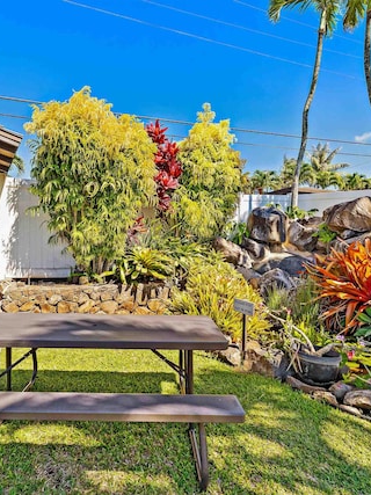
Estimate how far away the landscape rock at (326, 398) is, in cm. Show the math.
Edge pixels: (310, 395), (338, 405)
True size ≈ 25.9 cm
Size in the image = √((338 - 310)² + (405 - 395)²) = 30 px
Focal length ≈ 330 px
Distance from the camera = focal length × true size / size in the image = 330 × 25.9 / 30 = 284.9 cm
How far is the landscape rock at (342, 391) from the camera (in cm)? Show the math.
Edge pixels: (350, 384), (337, 400)
True size ≈ 18.2 cm
Size in the image = √((350 - 337)² + (400 - 384)²) = 21 px
Distance from the camera = focal length × true size / size in the image = 330 × 18.2 / 21 = 286.0 cm
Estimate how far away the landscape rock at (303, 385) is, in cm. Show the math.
Edge pixels: (286, 377), (324, 391)
True size ≈ 38.1 cm
Size in the image = √((324 - 286)² + (391 - 377)²) = 40 px
Distance from the camera = focal length × true size / size in the image = 330 × 38.1 / 40 = 314.3 cm
